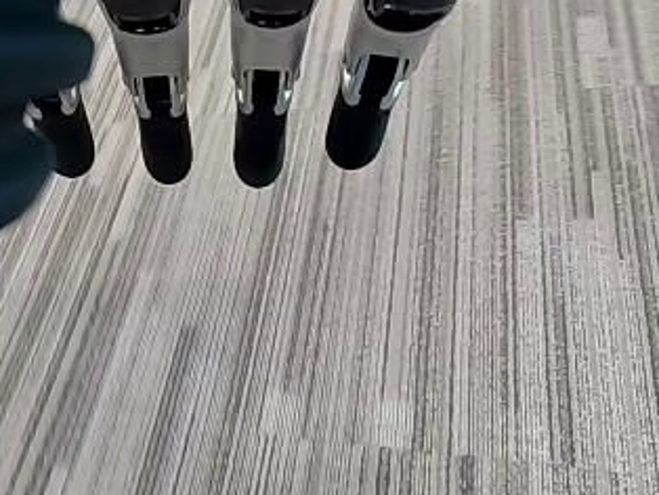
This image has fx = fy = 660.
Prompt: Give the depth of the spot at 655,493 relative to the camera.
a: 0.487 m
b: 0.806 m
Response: a

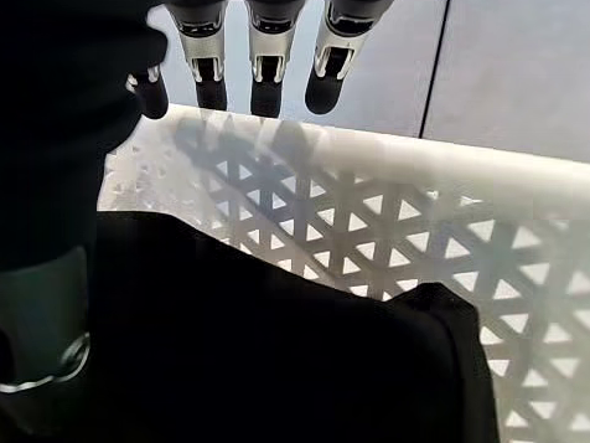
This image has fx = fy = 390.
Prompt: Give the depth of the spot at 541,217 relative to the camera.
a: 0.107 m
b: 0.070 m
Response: a

